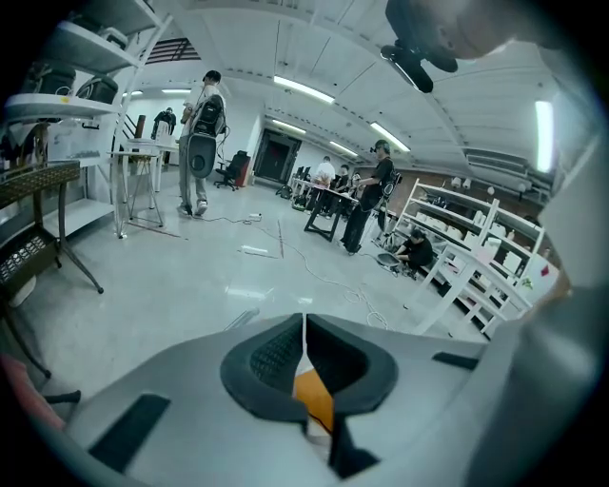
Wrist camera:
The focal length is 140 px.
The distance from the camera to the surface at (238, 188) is 3.97 m.
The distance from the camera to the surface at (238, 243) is 1.36 m.
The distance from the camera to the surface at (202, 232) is 1.30 m.
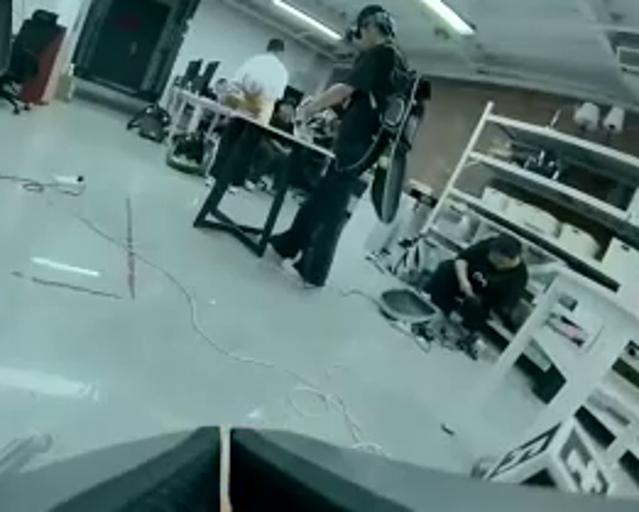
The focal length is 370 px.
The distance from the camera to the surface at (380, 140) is 2.15 m.
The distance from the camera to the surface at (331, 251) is 2.34 m.
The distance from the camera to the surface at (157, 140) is 4.62 m.
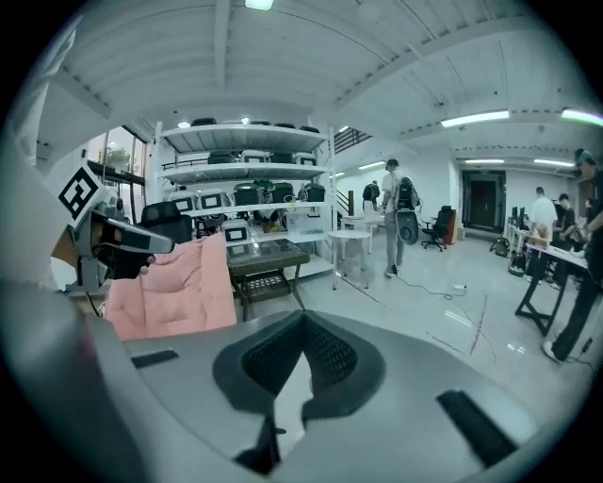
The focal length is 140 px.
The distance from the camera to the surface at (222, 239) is 0.69 m.
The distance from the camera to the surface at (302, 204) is 1.65 m.
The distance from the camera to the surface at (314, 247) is 2.59 m.
